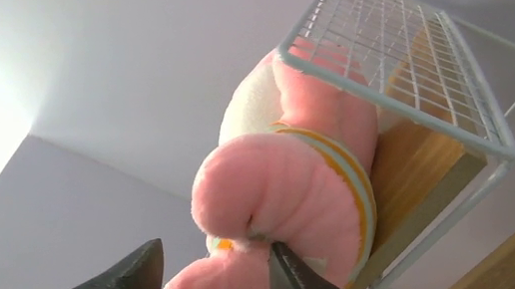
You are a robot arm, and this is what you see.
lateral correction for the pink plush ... Right by 0.021 m
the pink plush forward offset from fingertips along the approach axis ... 0.011 m
